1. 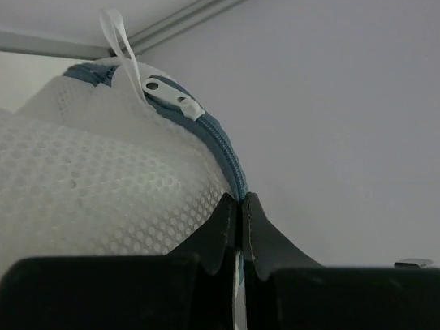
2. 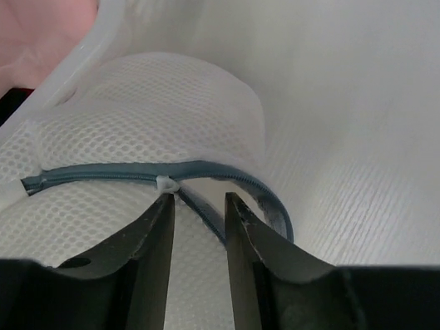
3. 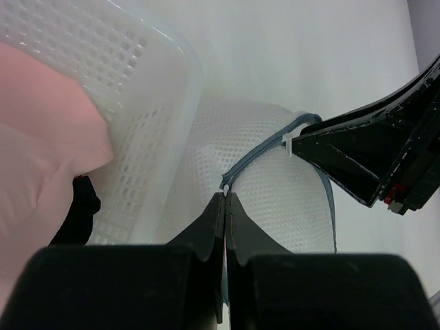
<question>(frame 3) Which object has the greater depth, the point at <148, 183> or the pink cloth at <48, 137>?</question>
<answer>The pink cloth at <48, 137>.</answer>
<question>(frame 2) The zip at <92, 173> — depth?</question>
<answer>15 centimetres.</answer>
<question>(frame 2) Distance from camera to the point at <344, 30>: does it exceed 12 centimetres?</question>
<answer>Yes.</answer>
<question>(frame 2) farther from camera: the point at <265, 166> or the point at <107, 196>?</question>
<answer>The point at <265, 166>.</answer>
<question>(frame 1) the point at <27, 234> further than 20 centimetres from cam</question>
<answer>No.</answer>
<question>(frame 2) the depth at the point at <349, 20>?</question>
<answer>24 centimetres.</answer>
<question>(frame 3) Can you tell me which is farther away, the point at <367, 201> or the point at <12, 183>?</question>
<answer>The point at <367, 201>.</answer>
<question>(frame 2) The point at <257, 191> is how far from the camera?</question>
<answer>16 centimetres.</answer>
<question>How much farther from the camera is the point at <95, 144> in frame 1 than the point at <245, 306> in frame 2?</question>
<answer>6 centimetres.</answer>
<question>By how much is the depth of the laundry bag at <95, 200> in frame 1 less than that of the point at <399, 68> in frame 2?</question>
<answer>11 centimetres.</answer>
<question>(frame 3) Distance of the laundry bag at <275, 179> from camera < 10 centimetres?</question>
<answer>No.</answer>
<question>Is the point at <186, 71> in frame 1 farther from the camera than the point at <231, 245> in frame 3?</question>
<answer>Yes.</answer>
